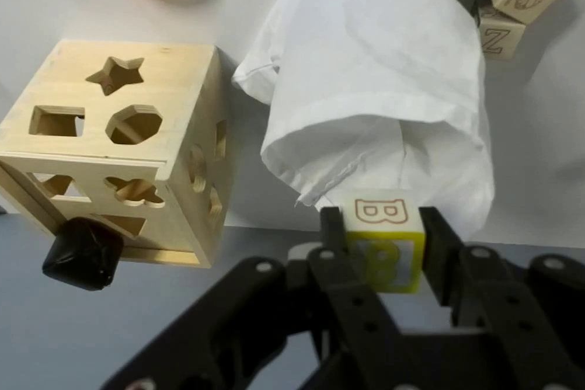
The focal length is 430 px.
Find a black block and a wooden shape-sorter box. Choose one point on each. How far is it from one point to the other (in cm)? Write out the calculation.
Black block: pixel (83, 254), depth ≈ 34.0 cm
Wooden shape-sorter box: pixel (95, 152), depth ≈ 29.2 cm
Offset in the image plane ≈ 8.5 cm
Depth offset = 34.0 - 29.2 = 4.8 cm
Straight-line distance = √(offset in the image plane² + depth offset²) = √(8.5² + 4.8²) = 9.8 cm
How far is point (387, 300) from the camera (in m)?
0.53
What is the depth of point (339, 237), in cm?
13.9
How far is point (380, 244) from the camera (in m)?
0.15
